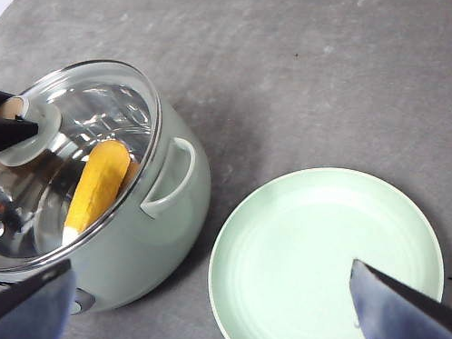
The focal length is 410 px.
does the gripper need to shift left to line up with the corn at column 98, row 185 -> Yes
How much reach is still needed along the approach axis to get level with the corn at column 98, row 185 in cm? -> 28.3 centimeters
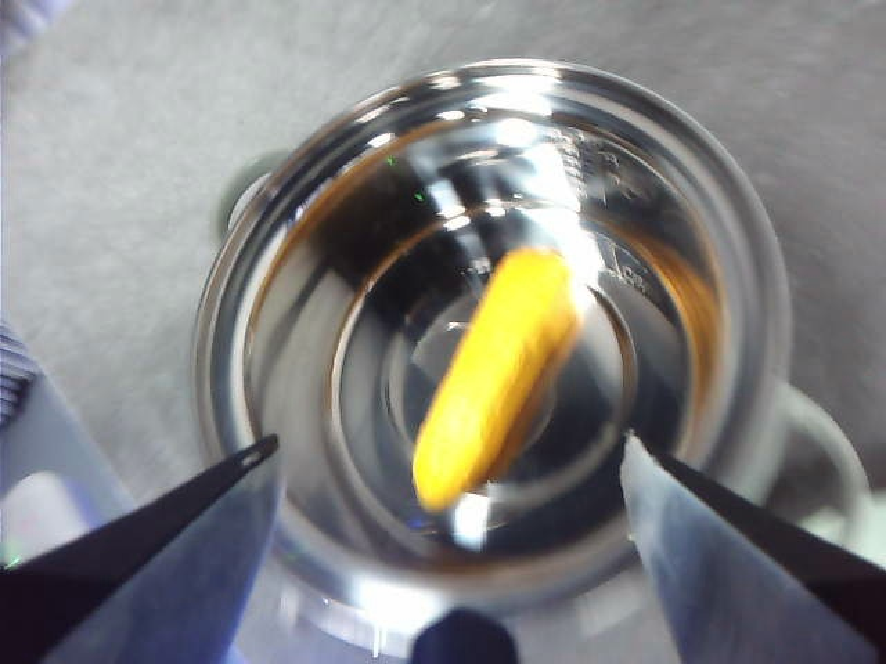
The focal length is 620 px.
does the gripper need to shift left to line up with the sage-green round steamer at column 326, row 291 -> Yes
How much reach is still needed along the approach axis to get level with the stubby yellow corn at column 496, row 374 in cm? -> 13.8 centimeters
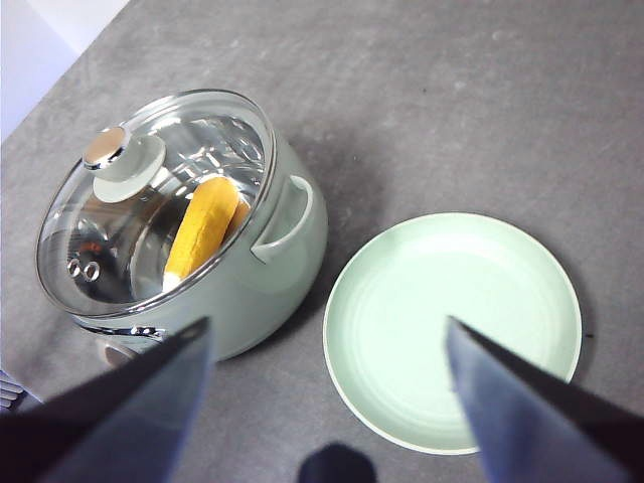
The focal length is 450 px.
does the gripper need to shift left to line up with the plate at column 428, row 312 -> No
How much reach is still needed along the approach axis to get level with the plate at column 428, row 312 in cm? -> 22.9 centimeters
